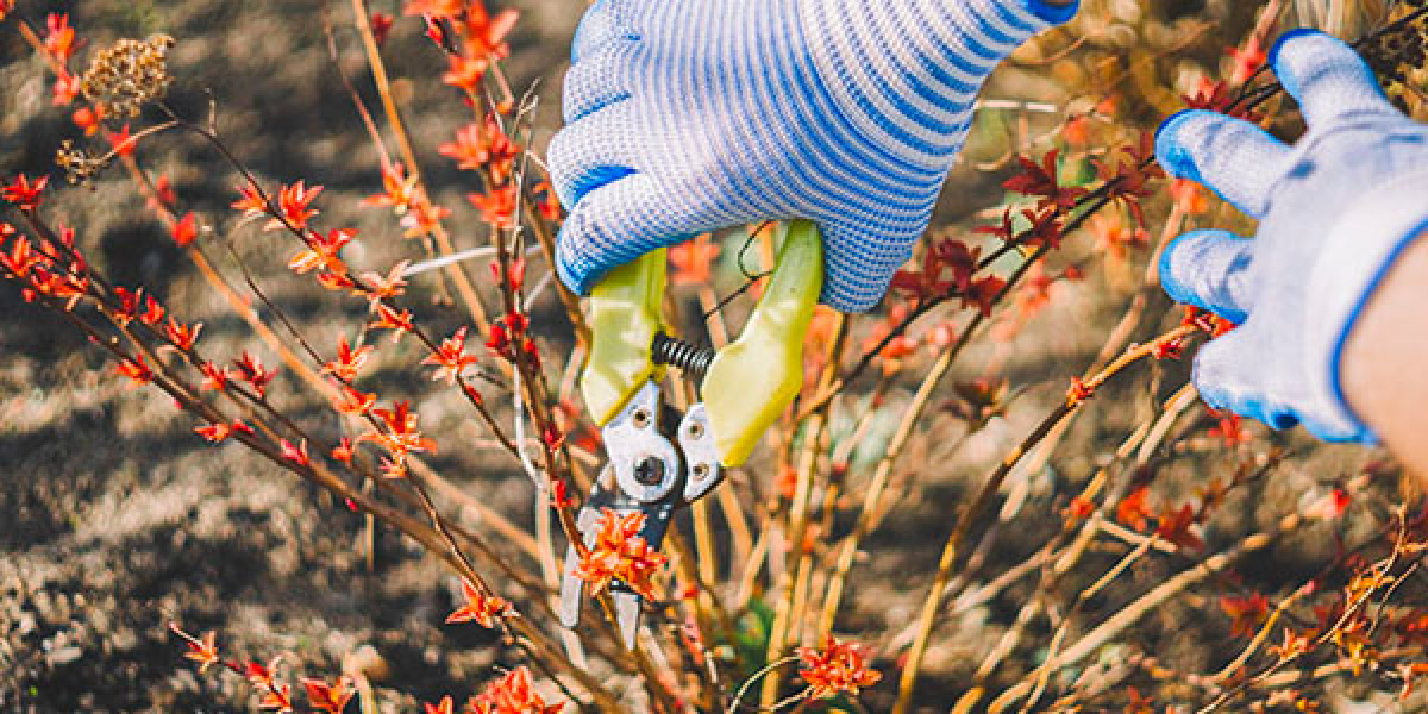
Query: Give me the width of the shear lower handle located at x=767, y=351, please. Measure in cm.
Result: about 2.2 cm
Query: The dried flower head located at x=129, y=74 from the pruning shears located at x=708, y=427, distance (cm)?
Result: about 27.4 cm
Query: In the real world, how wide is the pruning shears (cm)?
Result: about 6.5 cm
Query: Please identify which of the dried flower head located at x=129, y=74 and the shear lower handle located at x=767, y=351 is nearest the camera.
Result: the shear lower handle
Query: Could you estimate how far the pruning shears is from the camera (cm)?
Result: about 45.8 cm
